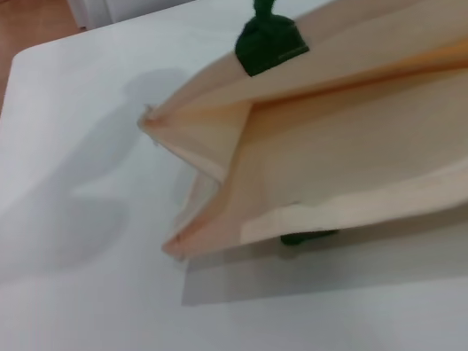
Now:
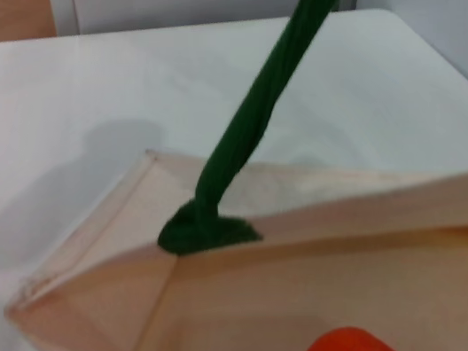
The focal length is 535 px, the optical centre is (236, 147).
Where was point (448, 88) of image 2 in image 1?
out of view
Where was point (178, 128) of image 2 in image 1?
hidden
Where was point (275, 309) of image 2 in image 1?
[332, 143]
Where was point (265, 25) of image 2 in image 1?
out of view
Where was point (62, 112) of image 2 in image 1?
[117, 76]
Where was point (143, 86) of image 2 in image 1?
[179, 45]
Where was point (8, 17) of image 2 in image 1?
hidden
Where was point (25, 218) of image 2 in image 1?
[110, 147]
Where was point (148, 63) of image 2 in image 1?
[179, 29]
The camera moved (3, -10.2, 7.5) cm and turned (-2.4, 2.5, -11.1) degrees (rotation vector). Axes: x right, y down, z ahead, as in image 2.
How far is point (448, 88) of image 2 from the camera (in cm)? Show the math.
Same point in image 1: out of view, so can't triangulate
Estimated depth: about 56.7 cm
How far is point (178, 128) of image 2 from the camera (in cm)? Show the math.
Same point in image 1: hidden, so can't triangulate
Estimated depth: about 52.1 cm
